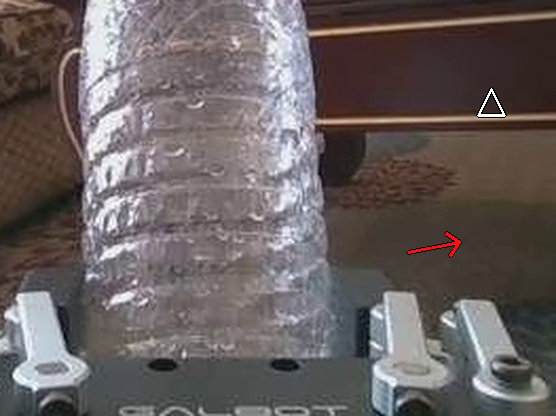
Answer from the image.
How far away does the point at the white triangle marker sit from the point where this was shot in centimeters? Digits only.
78
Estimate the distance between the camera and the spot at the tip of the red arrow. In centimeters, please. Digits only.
132
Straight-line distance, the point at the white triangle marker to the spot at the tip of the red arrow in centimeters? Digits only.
57
